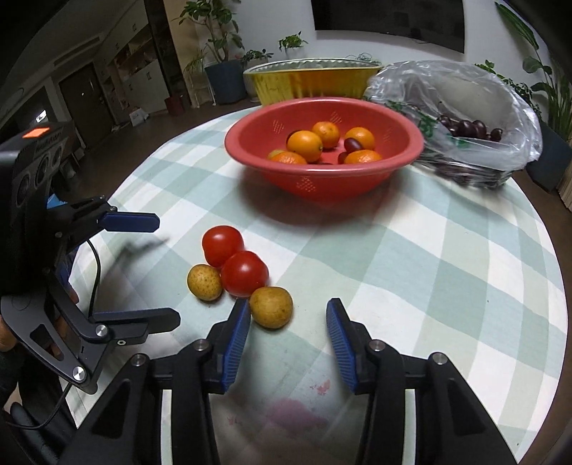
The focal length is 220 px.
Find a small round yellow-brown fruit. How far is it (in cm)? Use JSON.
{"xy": [271, 307], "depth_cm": 12.1}
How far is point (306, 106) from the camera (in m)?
0.242
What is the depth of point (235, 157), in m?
0.160
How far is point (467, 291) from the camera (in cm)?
12.4
